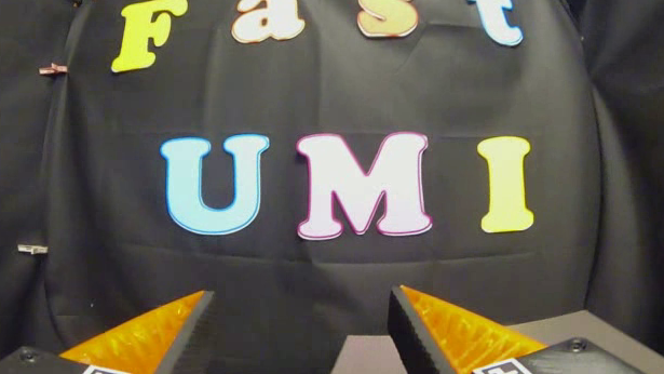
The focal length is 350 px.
Find the distance between point (x=118, y=25) and the camera.
(a) 50.1 cm (b) 100.2 cm
Answer: b
How far into the scene is point (x=352, y=214), counting from the camera?
(a) 91.8 cm (b) 167.2 cm (c) 50.4 cm (d) 27.7 cm
Answer: a
what is distance of point (x=131, y=41) to the camera
(a) 142.9 cm (b) 99.1 cm
Answer: b
